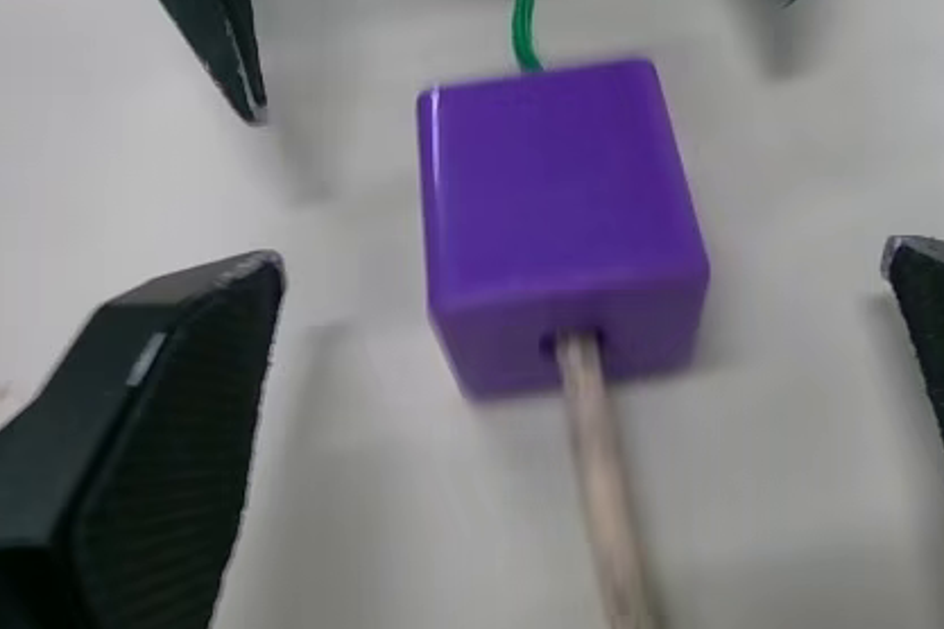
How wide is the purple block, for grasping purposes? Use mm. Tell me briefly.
Just about 28 millimeters.

